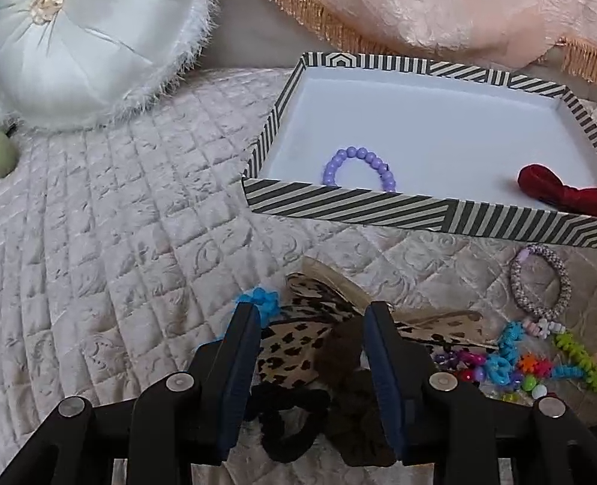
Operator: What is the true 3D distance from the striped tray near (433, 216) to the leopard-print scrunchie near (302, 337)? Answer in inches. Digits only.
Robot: 4.9
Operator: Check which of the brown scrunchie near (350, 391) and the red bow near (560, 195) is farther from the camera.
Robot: red bow
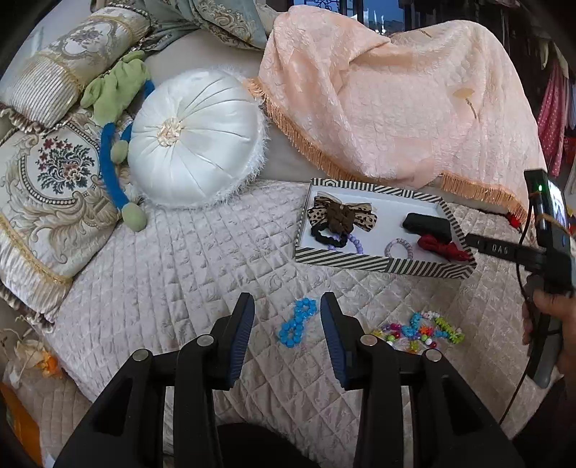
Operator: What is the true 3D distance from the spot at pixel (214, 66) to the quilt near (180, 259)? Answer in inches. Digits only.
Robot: 20.5
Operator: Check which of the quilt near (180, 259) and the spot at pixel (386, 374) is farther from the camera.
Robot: quilt near (180, 259)
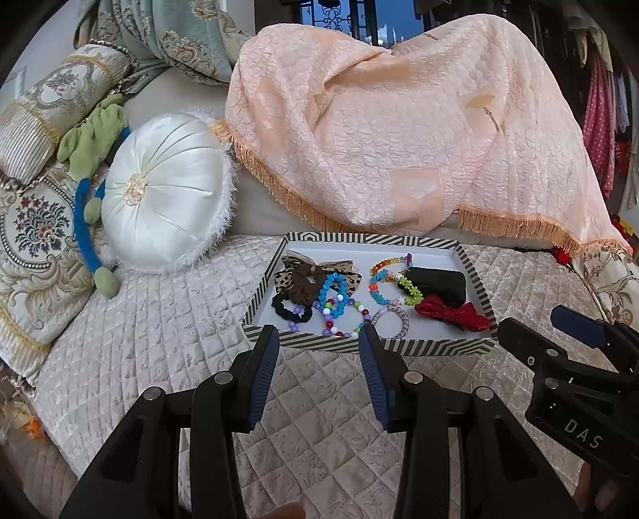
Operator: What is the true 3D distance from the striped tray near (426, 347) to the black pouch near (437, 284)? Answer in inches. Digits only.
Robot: 4.3
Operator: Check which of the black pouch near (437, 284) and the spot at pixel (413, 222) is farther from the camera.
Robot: spot at pixel (413, 222)
